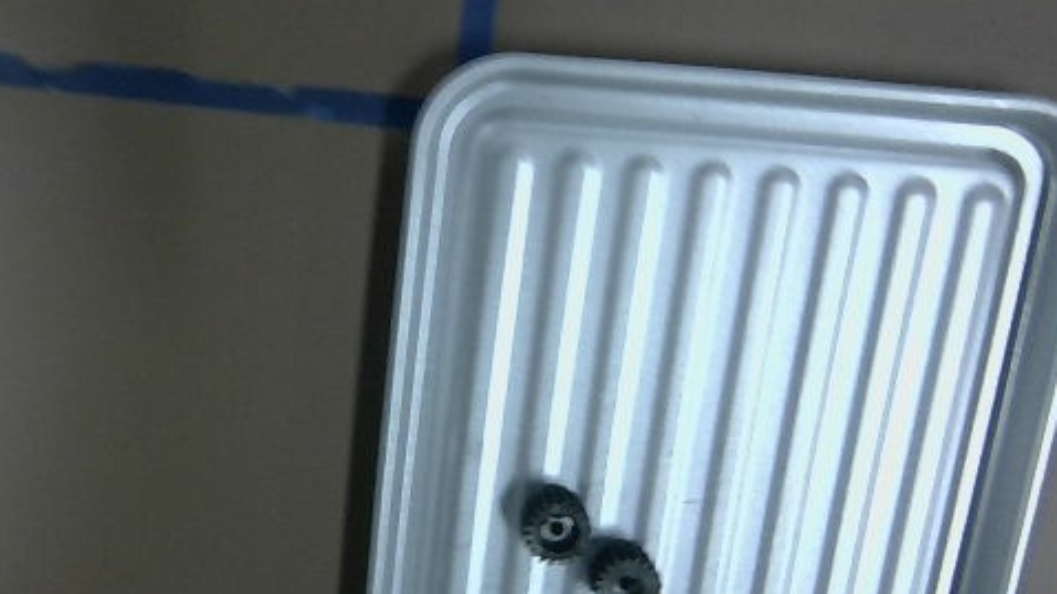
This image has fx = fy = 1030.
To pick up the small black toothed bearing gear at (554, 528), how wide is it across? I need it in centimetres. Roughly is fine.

2

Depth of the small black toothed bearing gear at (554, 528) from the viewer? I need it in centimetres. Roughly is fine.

32

